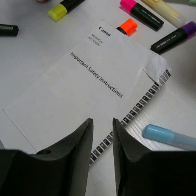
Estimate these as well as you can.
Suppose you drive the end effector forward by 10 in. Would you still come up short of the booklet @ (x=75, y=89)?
no
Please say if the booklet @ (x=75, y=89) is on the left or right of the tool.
left
